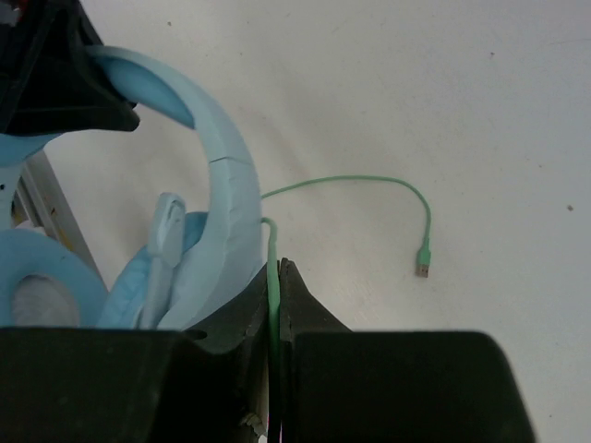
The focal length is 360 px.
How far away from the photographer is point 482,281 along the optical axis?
380mm

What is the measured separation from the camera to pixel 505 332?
36.7 cm

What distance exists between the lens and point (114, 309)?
0.165 m

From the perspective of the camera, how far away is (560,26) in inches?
17.61

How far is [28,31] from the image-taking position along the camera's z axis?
0.147 m

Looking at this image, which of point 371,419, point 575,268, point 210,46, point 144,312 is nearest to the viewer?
point 371,419

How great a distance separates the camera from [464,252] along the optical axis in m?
0.387

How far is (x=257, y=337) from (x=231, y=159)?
12.1cm

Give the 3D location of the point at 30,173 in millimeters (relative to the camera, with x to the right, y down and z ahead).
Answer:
(-319, -65, 428)

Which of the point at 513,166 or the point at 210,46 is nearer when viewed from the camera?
the point at 513,166

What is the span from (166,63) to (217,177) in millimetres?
354

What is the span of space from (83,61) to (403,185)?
32.2cm

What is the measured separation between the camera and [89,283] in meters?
0.238

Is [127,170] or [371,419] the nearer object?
[371,419]

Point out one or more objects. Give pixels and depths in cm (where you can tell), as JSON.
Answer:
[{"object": "thin pale green cable", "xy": [351, 177]}, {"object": "small plug", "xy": [422, 261], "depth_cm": 38.4}]

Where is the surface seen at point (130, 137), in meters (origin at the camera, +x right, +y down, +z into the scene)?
(-0.197, -0.106, 0.428)

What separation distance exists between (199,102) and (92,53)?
2.70 inches

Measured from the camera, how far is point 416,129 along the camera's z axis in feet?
1.381
